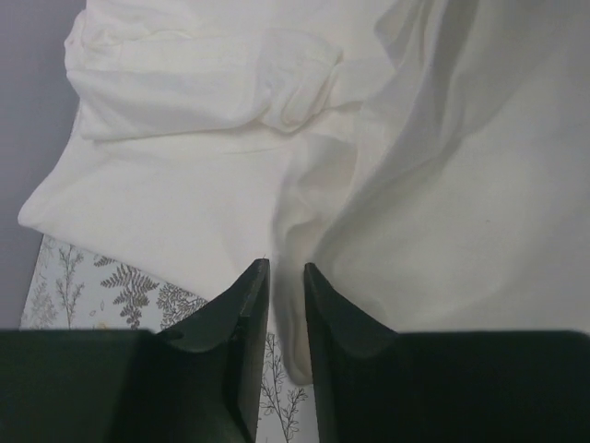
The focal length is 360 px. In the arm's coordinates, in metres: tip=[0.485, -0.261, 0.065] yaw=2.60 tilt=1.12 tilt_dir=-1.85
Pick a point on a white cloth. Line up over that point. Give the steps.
White cloth: at (435, 197)
Where the gripper would land: (326, 273)
Offset right in the image ≈ 0.056 m
Offset up in the image ≈ 0.034 m
Image right, in the arm's axes = (cos(yaw), sin(yaw)) = (cos(2.60), sin(2.60)) = (-0.857, 0.516)
Image up, in the arm's axes = (-sin(yaw), cos(yaw)) = (-0.516, -0.857)
Move = offset right * image right + offset up * image up = 0.056 * (-0.857, 0.516) + 0.034 * (-0.516, -0.857) = (-0.066, 0.000) m
Goal = tip + move = (0.485, -0.261) + (-0.066, 0.000) = (0.419, -0.261) m
Length of the move = sqrt((-0.066)^2 + 0.000^2) = 0.066 m
Lined up already (within 0.02 m)? 0.066 >= 0.02, so no
